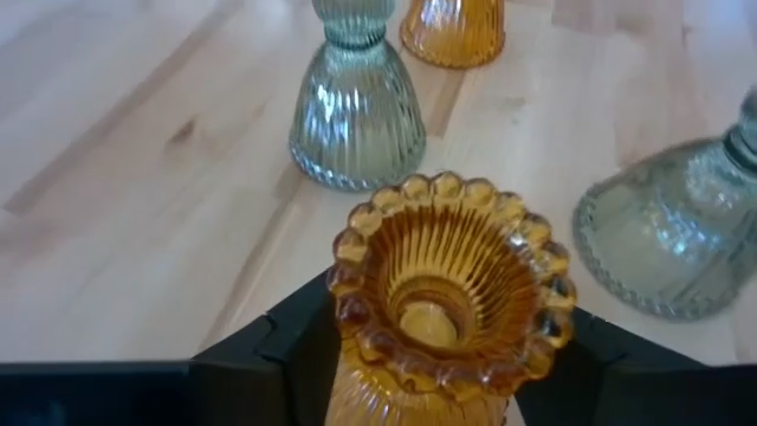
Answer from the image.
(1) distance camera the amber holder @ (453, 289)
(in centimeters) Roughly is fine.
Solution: The camera is 9 centimeters from the amber holder @ (453, 289).
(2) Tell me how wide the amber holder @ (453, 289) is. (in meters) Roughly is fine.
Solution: Maybe 0.04 meters.
